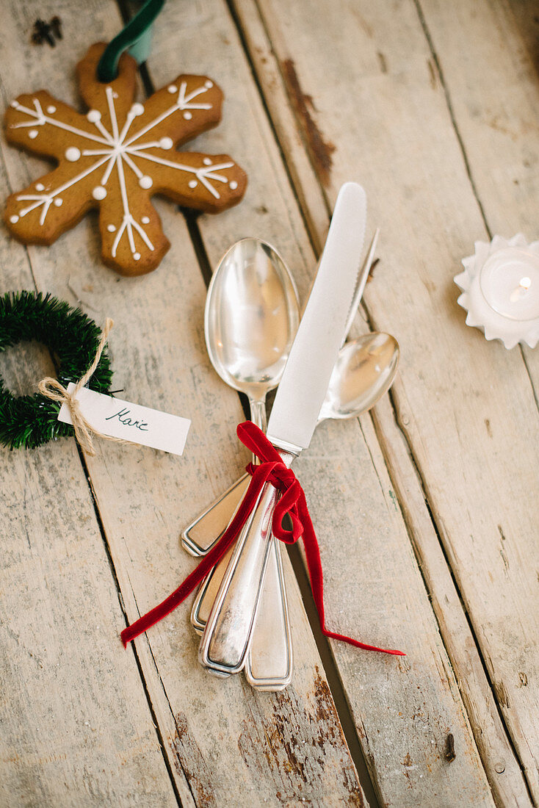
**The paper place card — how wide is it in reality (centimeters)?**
1.8 cm

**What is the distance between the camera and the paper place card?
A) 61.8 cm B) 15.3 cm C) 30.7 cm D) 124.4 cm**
C

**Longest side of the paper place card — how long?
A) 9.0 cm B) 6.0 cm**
B

